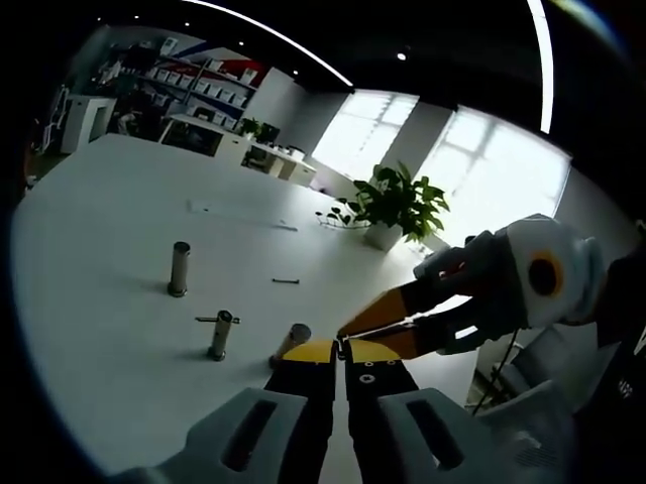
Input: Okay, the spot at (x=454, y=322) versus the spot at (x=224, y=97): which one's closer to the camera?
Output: the spot at (x=454, y=322)
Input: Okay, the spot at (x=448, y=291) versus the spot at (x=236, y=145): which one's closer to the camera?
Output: the spot at (x=448, y=291)
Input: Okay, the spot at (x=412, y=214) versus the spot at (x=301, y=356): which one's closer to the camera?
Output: the spot at (x=301, y=356)
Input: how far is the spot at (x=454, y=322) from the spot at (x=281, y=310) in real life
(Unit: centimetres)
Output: roughly 22.8 centimetres
